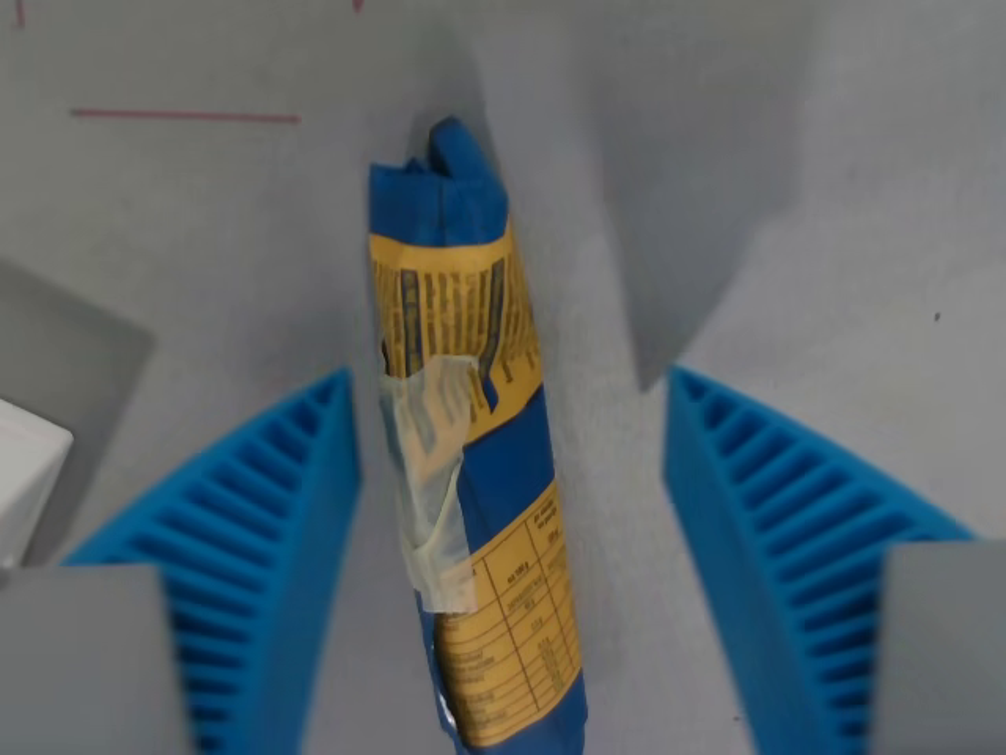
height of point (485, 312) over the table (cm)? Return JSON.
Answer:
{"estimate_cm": 3.0}
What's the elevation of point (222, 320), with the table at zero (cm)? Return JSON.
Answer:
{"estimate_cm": 0.0}
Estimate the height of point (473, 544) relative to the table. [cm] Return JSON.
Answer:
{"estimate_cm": 3.1}
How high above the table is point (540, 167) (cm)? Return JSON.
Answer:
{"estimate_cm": 0.0}
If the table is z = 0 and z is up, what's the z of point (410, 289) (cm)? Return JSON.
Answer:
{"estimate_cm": 3.4}
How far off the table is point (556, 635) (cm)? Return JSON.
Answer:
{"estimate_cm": 2.2}
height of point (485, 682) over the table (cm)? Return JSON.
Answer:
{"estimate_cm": 3.4}
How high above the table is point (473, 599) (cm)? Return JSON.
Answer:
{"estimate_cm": 3.3}
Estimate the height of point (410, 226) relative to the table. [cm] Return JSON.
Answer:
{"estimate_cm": 3.3}
